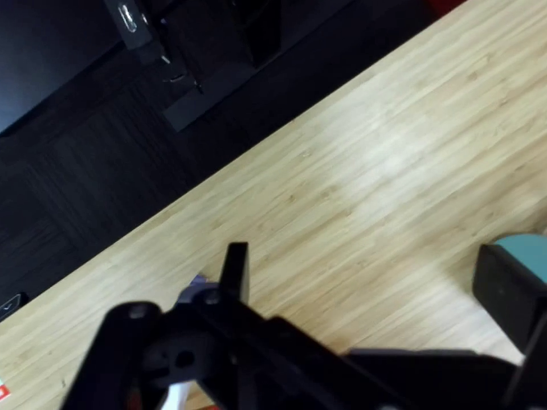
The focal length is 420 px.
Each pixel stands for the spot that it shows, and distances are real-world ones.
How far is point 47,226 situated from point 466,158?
1.220 m

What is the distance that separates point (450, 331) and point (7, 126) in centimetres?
42.1

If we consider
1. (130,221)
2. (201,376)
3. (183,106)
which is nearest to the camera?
(201,376)

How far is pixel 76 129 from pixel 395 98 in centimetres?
107.7

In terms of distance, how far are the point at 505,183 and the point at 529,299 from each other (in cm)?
30.7

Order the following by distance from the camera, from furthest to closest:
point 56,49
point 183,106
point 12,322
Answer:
point 183,106
point 12,322
point 56,49

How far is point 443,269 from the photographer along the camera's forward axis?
1.326ft

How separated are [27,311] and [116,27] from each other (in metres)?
0.295

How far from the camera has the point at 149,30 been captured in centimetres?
27.1

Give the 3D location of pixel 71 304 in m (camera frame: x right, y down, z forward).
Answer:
(-0.197, 0.097, 0.415)

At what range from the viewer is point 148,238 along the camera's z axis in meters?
0.405

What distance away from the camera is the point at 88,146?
1219 millimetres

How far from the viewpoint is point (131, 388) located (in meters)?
0.084

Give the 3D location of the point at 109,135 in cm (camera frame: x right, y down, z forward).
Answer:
(-46.8, -19.8, 121.2)

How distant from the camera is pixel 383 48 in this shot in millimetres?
1122

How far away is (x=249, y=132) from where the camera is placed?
117.7 cm

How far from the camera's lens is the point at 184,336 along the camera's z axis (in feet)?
0.367

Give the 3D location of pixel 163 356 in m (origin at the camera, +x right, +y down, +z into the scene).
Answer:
(-0.029, 0.039, 0.110)

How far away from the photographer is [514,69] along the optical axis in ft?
1.236

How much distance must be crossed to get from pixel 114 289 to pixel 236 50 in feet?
2.880

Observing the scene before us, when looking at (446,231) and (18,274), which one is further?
(18,274)

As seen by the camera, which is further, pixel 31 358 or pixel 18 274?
pixel 18 274

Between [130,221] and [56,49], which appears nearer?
[56,49]
